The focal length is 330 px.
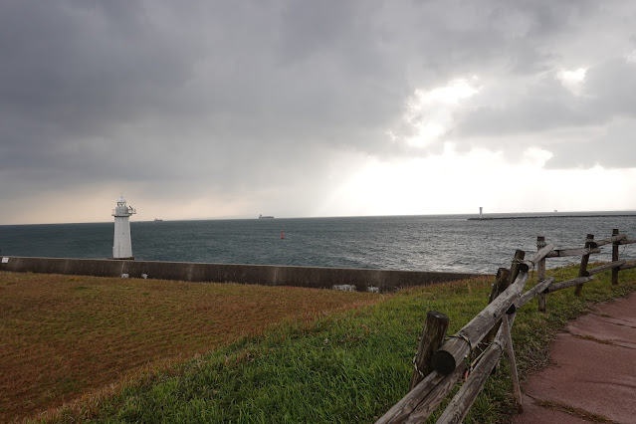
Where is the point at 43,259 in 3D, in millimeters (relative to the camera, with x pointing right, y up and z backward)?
(-19962, -3435, -23984)

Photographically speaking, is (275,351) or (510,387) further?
(275,351)

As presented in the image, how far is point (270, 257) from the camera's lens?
161ft

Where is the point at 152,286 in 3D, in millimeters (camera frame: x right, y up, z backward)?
(-8486, -3809, -16953)

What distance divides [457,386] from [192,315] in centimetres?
987

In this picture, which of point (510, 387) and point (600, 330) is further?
point (600, 330)

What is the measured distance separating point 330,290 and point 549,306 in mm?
10241

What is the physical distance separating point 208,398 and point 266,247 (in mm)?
60797

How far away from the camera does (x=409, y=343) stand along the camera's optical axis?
5.31 m

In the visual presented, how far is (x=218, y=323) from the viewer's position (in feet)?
34.4

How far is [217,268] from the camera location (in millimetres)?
19203

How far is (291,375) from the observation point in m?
4.73

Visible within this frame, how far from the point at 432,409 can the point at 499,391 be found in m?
2.23

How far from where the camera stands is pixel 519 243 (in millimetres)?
57844

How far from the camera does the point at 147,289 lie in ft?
53.5

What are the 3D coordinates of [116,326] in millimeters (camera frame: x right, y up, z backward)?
(-6396, -3657, -10500)

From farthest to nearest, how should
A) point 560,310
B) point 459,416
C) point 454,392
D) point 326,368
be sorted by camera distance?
point 560,310 > point 326,368 > point 454,392 > point 459,416

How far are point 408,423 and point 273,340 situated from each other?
188 inches

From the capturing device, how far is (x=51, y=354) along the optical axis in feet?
27.6

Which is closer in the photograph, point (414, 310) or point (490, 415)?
point (490, 415)

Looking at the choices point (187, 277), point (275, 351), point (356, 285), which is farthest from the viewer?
point (187, 277)

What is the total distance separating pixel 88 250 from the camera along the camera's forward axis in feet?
225

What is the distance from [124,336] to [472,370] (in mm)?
9795
